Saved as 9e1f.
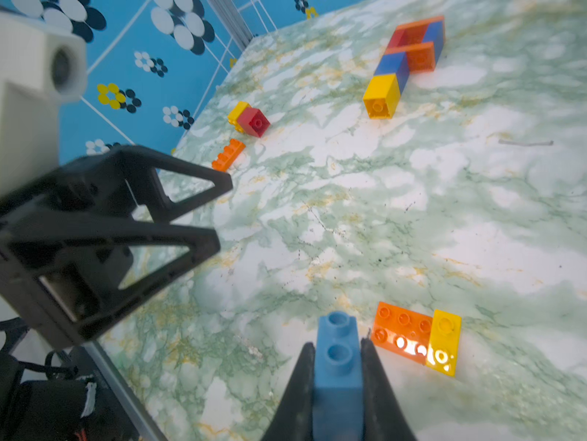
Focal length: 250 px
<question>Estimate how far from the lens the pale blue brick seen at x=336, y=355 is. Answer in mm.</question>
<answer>The pale blue brick seen at x=336, y=355 appears at a camera distance of 78mm.</answer>
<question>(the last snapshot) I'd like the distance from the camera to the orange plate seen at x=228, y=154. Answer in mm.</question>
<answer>The z-distance from the camera to the orange plate seen at x=228, y=154 is 449mm.</answer>
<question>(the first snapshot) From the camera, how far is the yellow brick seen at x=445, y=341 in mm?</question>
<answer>The camera is separated from the yellow brick seen at x=445, y=341 by 136mm.</answer>
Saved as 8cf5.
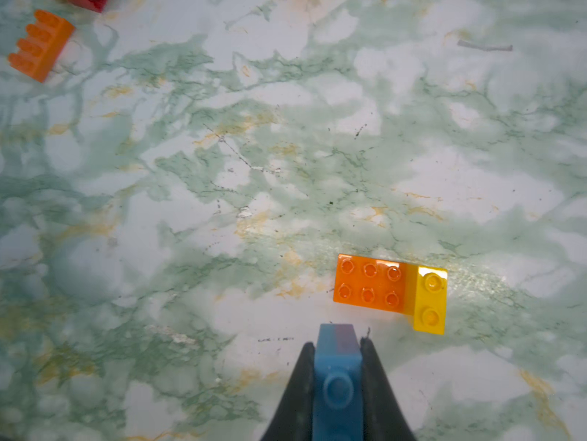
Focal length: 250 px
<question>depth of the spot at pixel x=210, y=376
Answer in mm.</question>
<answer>Along the camera's viewing axis, the spot at pixel x=210, y=376 is 200mm out.</answer>
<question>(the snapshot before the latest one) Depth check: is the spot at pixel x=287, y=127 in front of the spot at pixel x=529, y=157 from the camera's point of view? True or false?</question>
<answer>False</answer>
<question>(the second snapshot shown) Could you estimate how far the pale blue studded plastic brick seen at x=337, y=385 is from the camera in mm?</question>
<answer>Seen from the camera, the pale blue studded plastic brick seen at x=337, y=385 lies at a depth of 73mm.</answer>
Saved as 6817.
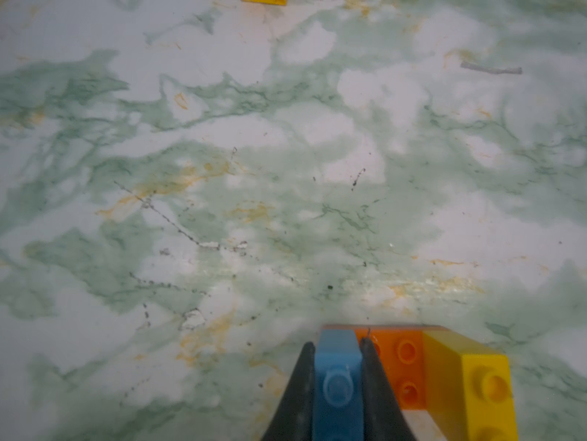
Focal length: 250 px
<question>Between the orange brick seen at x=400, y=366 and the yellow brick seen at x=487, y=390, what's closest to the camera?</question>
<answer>For the orange brick seen at x=400, y=366 versus the yellow brick seen at x=487, y=390, closer to the camera is the yellow brick.</answer>
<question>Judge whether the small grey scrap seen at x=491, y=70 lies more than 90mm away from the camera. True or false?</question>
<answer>True</answer>
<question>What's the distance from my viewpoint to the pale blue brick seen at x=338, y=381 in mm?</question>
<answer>The pale blue brick seen at x=338, y=381 has a depth from the camera of 69mm.</answer>
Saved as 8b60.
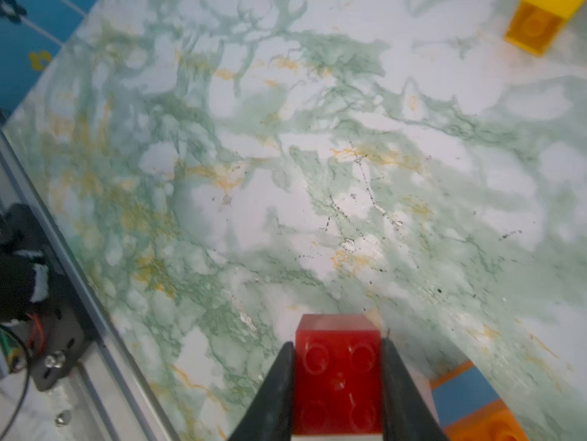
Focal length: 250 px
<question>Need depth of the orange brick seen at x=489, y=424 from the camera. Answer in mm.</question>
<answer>Measured from the camera, the orange brick seen at x=489, y=424 is 101mm away.</answer>
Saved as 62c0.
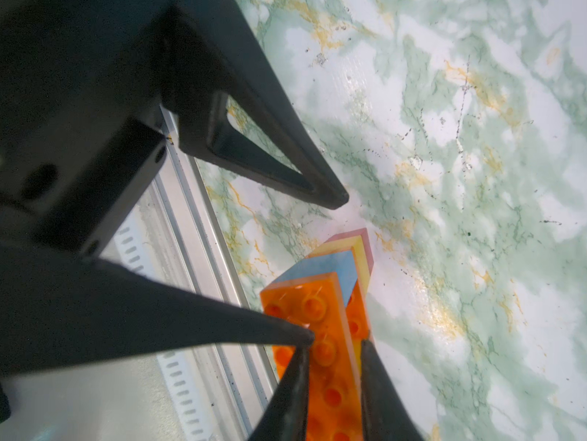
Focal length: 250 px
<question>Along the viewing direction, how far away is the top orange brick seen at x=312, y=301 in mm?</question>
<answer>The distance between the camera and the top orange brick seen at x=312, y=301 comes out to 94mm.</answer>
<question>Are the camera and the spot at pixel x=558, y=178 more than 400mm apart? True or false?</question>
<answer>False</answer>
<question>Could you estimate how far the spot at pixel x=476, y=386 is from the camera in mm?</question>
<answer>From the viewpoint of this photo, the spot at pixel x=476, y=386 is 196mm away.</answer>
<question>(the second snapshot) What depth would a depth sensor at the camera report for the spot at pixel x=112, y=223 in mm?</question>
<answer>From the lens, the spot at pixel x=112, y=223 is about 243mm away.</answer>
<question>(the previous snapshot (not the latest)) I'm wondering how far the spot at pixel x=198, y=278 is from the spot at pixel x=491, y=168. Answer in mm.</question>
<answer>The straight-line distance between the spot at pixel x=491, y=168 and the spot at pixel x=198, y=278 is 255mm.</answer>
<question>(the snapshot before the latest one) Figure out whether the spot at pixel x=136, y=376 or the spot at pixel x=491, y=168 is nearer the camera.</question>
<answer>The spot at pixel x=491, y=168 and the spot at pixel x=136, y=376 differ in depth, and the closer of them is the spot at pixel x=491, y=168.</answer>
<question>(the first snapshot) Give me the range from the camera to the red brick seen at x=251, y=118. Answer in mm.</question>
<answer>In camera coordinates, the red brick seen at x=251, y=118 has a depth of 427mm.</answer>
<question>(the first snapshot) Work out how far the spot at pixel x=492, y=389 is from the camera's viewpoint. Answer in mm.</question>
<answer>The spot at pixel x=492, y=389 appears at a camera distance of 148mm.</answer>
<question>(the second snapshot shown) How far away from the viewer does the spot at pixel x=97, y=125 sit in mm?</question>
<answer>As far as I can tell, the spot at pixel x=97, y=125 is 265mm from the camera.</answer>
